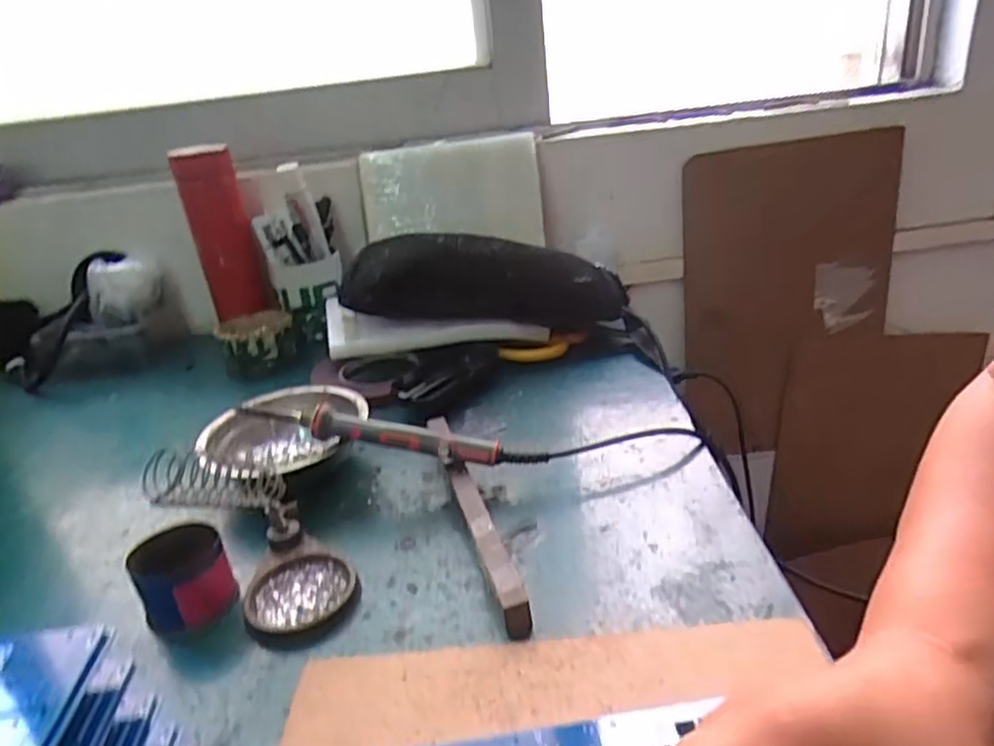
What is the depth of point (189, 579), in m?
0.385
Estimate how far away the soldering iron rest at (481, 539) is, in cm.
45.9
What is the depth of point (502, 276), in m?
0.653
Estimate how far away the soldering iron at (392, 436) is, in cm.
49.4
